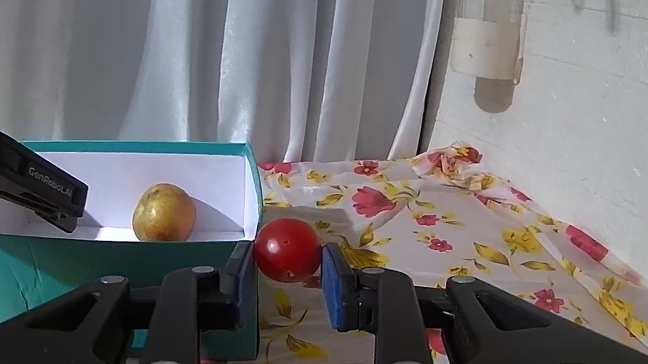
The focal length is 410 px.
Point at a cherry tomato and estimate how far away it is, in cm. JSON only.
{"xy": [287, 243], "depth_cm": 13.1}
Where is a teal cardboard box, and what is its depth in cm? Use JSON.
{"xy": [5, 263], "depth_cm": 23.6}
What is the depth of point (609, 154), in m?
0.40
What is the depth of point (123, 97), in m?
0.56
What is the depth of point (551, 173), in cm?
49.2
